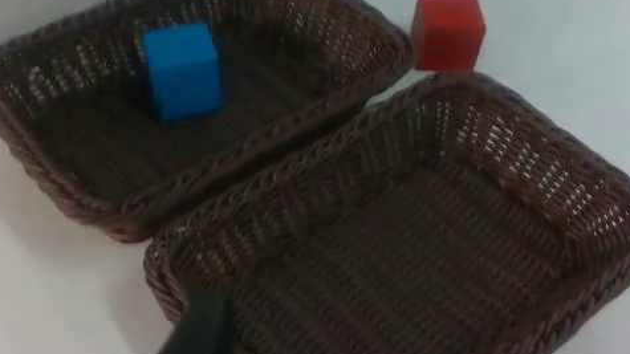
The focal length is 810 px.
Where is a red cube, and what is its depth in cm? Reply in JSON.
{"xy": [447, 28], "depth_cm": 65.6}
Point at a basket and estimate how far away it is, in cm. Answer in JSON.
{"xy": [406, 264], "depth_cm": 53.5}
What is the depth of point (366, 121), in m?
0.555
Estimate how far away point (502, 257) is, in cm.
54.2
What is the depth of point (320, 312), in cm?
50.7
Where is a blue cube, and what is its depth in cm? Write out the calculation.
Location: (182, 59)
Opposite edges: (176, 27), (192, 116)
Span in the image = √((192 − 176)² + (116 − 27)²) = 90 px
Physical span ≈ 6.7 cm
Distance from the camera = focal length × physical span / span in the image = 810 × 6.7 / 90 = 60.3 cm
